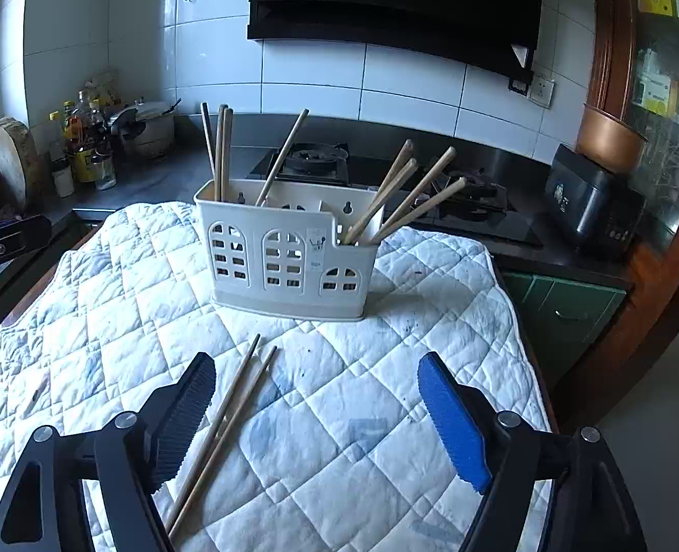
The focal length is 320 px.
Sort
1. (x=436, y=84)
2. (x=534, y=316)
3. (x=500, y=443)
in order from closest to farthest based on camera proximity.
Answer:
1. (x=500, y=443)
2. (x=534, y=316)
3. (x=436, y=84)

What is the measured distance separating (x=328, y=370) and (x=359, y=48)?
0.942 meters

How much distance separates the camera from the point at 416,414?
0.948 ft

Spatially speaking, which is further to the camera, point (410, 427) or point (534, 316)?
point (534, 316)

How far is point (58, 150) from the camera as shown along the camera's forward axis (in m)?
0.621

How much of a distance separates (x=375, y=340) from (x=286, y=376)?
0.366 feet

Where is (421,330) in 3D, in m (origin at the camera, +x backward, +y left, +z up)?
(-0.380, -0.101, -0.067)

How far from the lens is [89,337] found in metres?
0.295

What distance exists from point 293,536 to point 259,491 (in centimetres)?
4.9

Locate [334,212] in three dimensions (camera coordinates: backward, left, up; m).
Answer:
(-0.354, 0.006, 0.072)

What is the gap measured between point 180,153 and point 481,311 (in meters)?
0.991

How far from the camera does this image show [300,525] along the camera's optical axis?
191 mm

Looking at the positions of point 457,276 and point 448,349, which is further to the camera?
point 457,276

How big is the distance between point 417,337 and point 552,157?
3.452ft

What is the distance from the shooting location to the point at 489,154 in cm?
95.5

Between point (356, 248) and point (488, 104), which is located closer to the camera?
point (356, 248)

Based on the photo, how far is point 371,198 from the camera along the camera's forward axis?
343mm

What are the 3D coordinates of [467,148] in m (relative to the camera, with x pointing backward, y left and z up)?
(-0.952, -0.442, 0.428)

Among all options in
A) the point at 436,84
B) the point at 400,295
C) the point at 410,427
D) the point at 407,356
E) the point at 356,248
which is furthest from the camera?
the point at 436,84

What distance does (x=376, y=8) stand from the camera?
2.205 feet

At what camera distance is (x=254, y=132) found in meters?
0.962

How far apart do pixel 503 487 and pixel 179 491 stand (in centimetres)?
25.6

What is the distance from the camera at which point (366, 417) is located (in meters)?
0.280
